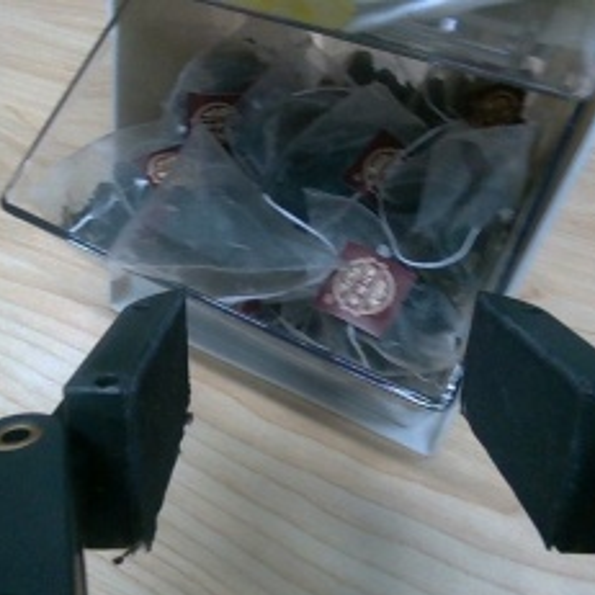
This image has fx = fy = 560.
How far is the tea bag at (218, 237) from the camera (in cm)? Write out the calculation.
Actual size ≈ 4.8 cm
Edges: (154, 193), (299, 293)
Apparent size = √((299 − 154)² + (293 − 193)²) = 176 px
Depth = focal length × actual size ÷ apparent size = 560 × 4.8 ÷ 176 = 15.3 cm
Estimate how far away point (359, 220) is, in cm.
14.9
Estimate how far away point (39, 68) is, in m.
0.36
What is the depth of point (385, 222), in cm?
14.8
